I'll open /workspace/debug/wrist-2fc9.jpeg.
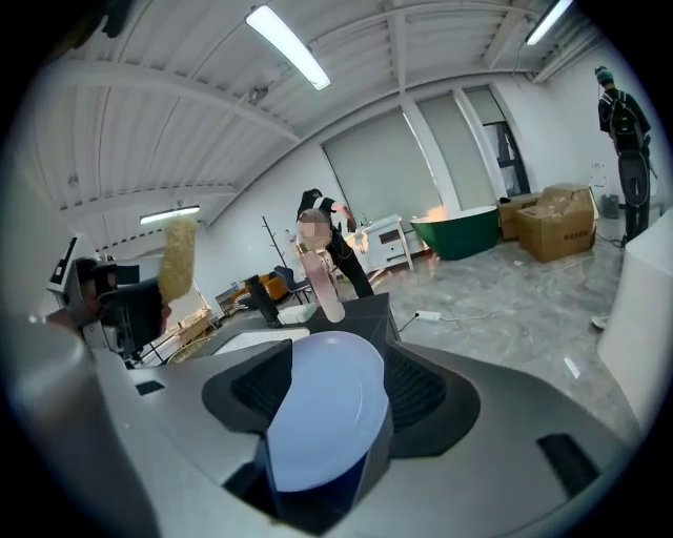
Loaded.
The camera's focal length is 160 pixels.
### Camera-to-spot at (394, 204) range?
About 2.55 metres from the camera.

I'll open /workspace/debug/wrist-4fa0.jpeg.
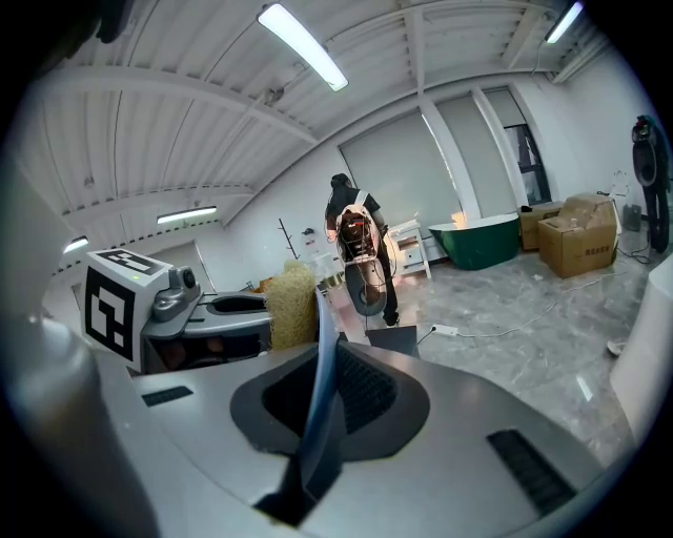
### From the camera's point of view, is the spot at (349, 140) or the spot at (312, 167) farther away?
Probably the spot at (312, 167).

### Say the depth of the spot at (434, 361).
0.92 metres from the camera.

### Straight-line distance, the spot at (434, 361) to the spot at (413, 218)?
I get 2.23 metres.

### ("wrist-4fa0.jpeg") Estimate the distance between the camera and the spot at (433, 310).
It's about 1.44 metres away.

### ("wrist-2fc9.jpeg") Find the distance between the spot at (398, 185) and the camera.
Maybe 2.44 metres.

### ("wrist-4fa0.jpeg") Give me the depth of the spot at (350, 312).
Looks like 0.35 metres.

